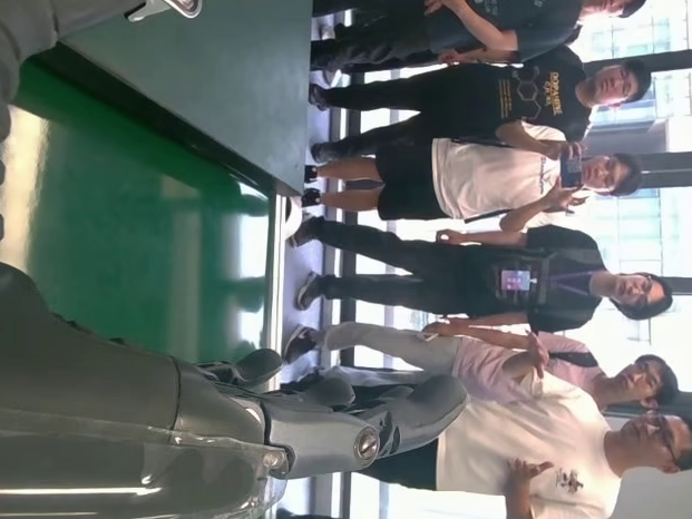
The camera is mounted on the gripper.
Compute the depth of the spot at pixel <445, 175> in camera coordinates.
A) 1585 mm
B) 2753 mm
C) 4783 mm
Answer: A)
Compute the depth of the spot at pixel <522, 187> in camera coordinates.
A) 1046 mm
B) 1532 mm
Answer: B)
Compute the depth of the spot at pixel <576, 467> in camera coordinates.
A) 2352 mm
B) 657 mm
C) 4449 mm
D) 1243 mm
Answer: D)
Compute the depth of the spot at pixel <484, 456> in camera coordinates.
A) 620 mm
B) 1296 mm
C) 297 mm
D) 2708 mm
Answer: B)
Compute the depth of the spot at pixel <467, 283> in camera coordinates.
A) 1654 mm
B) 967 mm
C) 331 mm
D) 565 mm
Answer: A)
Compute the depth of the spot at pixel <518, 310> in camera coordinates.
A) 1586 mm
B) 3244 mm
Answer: A)
